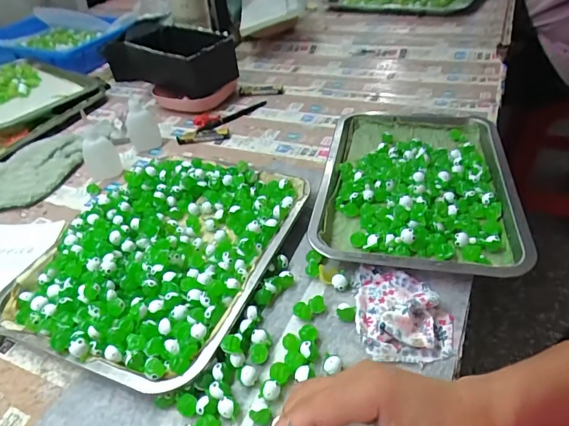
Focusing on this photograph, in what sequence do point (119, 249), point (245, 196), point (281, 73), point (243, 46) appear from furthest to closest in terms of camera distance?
point (243, 46) → point (281, 73) → point (245, 196) → point (119, 249)

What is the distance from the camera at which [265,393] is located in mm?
326

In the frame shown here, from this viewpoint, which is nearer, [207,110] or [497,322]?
[207,110]

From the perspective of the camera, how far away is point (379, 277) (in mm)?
404

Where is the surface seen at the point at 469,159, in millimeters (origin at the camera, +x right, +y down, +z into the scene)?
(216, -63, 499)

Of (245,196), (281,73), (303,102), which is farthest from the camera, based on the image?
(281,73)

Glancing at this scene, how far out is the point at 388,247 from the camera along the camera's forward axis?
0.419 meters

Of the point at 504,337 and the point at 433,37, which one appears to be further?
the point at 504,337

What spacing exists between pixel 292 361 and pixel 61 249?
0.276 metres

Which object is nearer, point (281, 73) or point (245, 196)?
point (245, 196)

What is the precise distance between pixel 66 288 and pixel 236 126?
13.43 inches

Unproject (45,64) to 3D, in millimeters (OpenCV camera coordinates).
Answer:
(-486, -302, 863)

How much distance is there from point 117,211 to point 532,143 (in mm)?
1190

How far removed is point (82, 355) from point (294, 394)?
191 mm

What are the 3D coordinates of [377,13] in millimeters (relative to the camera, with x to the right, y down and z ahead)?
(170, -366, 779)

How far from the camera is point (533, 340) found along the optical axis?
1.051 metres

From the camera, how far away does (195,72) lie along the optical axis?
26.26 inches

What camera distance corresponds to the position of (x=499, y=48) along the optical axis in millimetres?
711

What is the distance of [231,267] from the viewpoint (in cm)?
43.0

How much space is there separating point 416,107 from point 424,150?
0.135m

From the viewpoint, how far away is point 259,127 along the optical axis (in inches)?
25.20

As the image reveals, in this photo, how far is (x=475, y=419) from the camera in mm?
243

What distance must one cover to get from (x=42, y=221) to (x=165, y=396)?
316 millimetres
